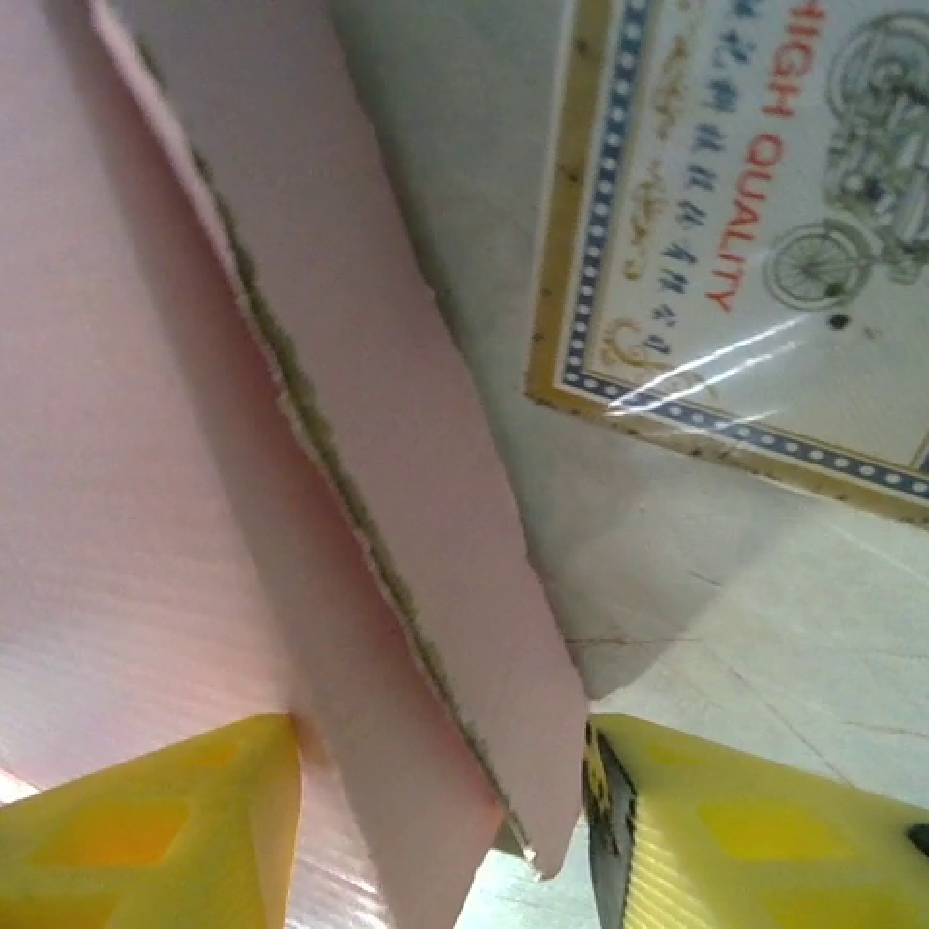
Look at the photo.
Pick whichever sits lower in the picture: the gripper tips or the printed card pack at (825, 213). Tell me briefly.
The gripper tips are lower in the picture.
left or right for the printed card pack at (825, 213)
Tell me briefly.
The printed card pack at (825, 213) is positioned to the gripper's right.
